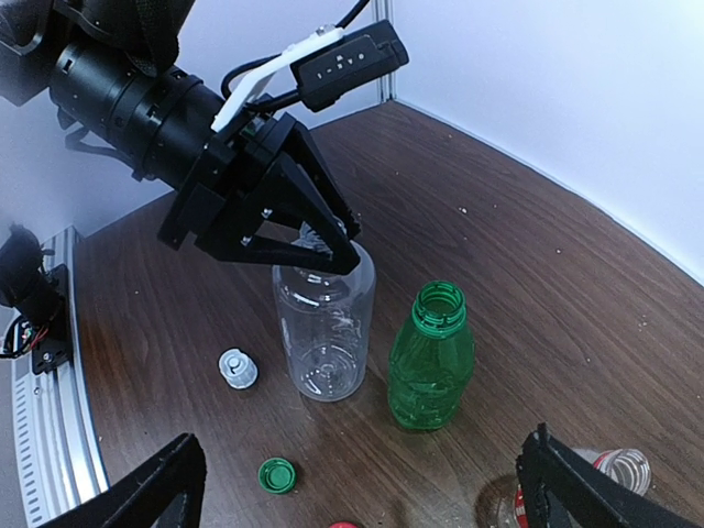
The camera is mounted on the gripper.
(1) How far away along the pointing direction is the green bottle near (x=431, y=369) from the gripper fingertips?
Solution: 11.1 centimetres
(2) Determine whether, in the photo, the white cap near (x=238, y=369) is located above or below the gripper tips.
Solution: above
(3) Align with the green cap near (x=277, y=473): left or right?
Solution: left
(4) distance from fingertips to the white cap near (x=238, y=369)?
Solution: 26.1 centimetres
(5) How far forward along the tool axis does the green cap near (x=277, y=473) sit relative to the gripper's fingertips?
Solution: 11.8 centimetres
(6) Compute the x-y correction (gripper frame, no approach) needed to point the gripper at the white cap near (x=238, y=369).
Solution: left 11.2 centimetres and down 13.3 centimetres
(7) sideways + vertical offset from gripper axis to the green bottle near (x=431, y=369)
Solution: right 4.3 centimetres and down 6.0 centimetres
